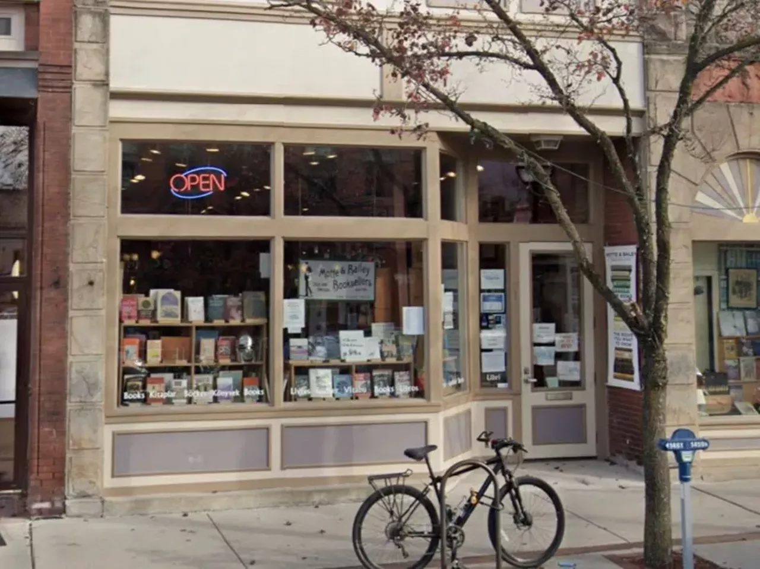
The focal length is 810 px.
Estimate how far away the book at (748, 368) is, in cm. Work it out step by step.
Edge pixels: (749, 356), (749, 380)
True size ≈ 29.0 cm
Apparent size = 380 − 356 = 24 px
Distance from the camera = focal length × true size / apparent size = 810 × 29.0 / 24 = 978.8 cm
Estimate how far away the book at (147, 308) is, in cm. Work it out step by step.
Edge pixels: (146, 296), (146, 321)
True size ≈ 25.1 cm
Apparent size = 321 − 296 = 25 px
Distance from the camera = focal length × true size / apparent size = 810 × 25.1 / 25 = 813.2 cm
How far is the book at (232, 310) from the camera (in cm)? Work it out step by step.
Edge pixels: (233, 295), (233, 321)
True size ≈ 27.0 cm
Apparent size = 321 − 295 = 26 px
Distance from the camera = focal length × true size / apparent size = 810 × 27.0 / 26 = 841.2 cm
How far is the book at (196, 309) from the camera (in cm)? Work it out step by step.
Edge pixels: (194, 296), (194, 322)
True size ≈ 26.4 cm
Apparent size = 322 − 296 = 26 px
Distance from the camera = focal length × true size / apparent size = 810 × 26.4 / 26 = 822.5 cm
